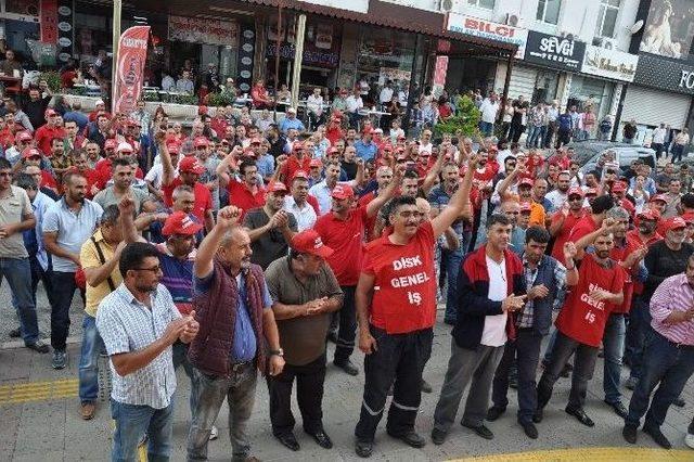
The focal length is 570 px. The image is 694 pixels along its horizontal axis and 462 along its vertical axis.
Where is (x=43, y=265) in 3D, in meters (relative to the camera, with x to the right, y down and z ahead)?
(-2.94, 0.33, 5.50)

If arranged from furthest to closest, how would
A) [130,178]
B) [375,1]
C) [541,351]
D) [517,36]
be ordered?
[517,36], [375,1], [541,351], [130,178]

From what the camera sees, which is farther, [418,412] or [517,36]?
[517,36]

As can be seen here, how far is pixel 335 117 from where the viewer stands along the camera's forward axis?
13.0 meters

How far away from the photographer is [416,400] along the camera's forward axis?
4473mm

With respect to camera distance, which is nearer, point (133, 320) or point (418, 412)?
point (133, 320)

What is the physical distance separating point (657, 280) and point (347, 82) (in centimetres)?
1774

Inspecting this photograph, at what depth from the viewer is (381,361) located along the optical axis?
4242 mm

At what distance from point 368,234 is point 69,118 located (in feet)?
21.7

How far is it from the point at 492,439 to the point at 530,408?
45 cm

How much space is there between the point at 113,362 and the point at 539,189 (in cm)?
609

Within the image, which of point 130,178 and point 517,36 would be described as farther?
point 517,36

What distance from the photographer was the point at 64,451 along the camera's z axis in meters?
4.11

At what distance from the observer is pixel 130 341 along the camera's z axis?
3.09 m

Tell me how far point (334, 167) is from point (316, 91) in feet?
37.1

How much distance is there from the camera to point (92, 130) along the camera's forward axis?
9.84 metres

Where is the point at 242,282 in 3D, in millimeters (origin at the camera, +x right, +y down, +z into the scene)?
(-665, 327, 3600)

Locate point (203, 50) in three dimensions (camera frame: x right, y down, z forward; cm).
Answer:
(-504, -634, 1988)

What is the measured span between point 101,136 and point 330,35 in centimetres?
1296

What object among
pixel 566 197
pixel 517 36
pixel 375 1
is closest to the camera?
pixel 566 197

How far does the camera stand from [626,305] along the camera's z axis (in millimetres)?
5430

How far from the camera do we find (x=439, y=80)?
76.1ft

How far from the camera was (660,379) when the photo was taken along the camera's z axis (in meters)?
4.93
